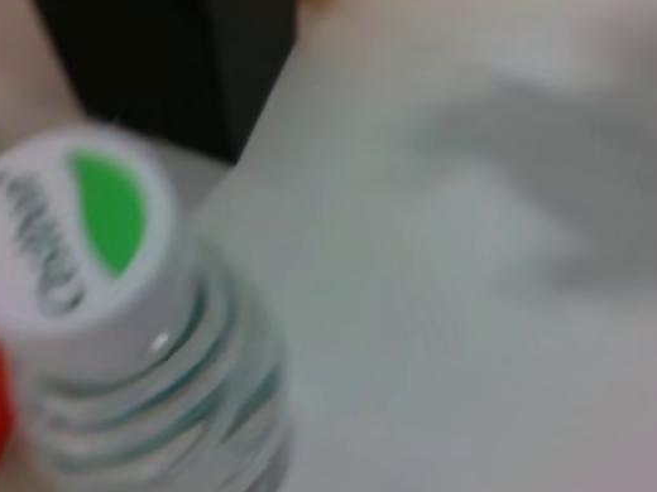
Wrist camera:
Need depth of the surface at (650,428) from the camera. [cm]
28.0 cm.
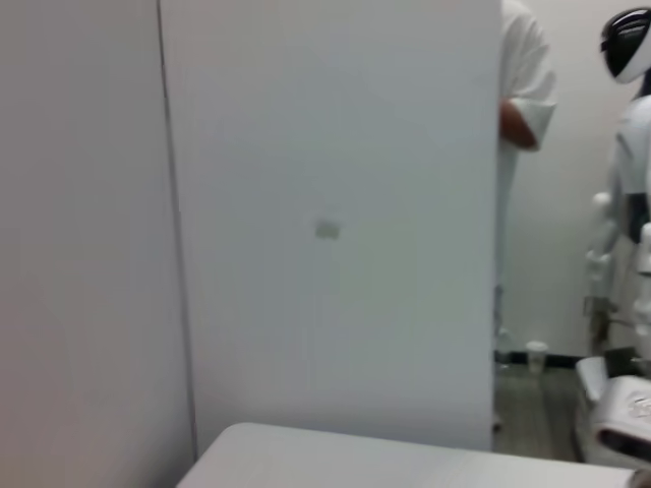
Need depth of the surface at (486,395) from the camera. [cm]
78.8 cm.
